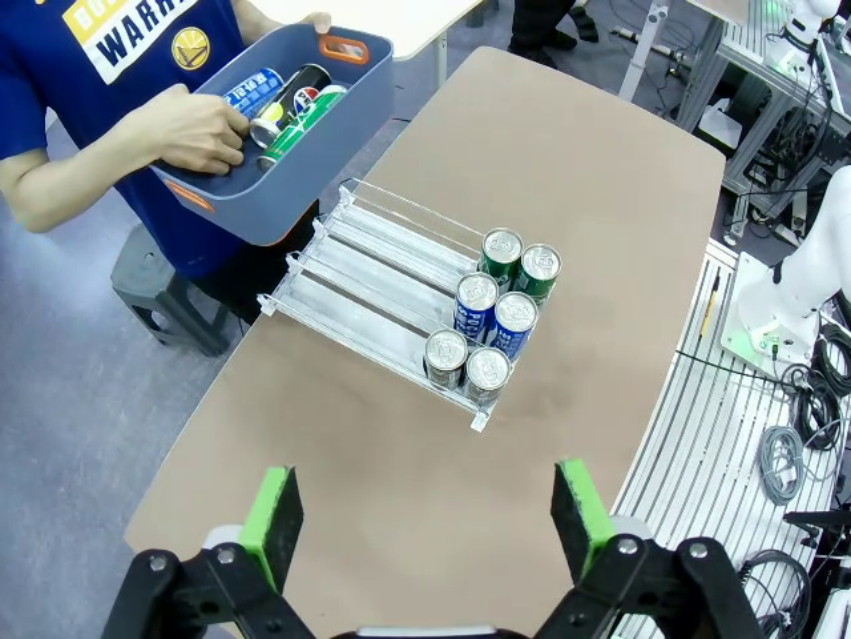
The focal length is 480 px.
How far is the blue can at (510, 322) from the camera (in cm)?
56.8
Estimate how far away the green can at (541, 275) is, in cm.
60.6
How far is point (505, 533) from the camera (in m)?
0.60
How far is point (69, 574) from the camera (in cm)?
126.5
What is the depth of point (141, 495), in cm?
141.9
